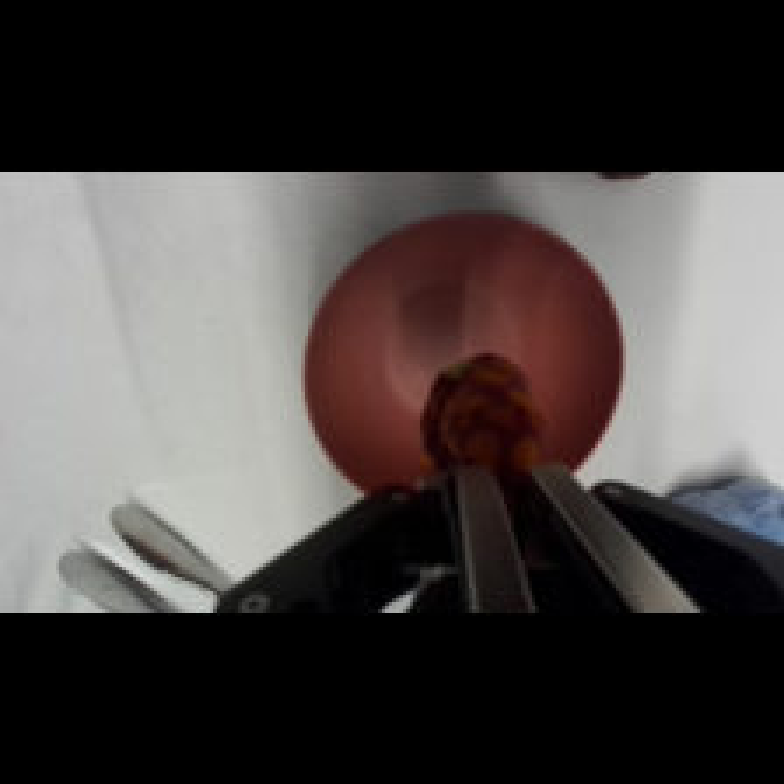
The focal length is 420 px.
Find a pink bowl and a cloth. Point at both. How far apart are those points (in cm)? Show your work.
Pink bowl: at (435, 295), depth ≈ 26.9 cm
Cloth: at (754, 509), depth ≈ 27.5 cm
Gap across the image ≈ 24.9 cm
Depth gap = 27.5 - 26.9 = 0.6 cm
Distance = √(gap across the image² + depth gap²) = √(24.9² + 0.6²) = 24.9 cm
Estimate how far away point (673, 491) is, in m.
0.317
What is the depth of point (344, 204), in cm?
25.5
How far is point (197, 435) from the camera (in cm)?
30.1
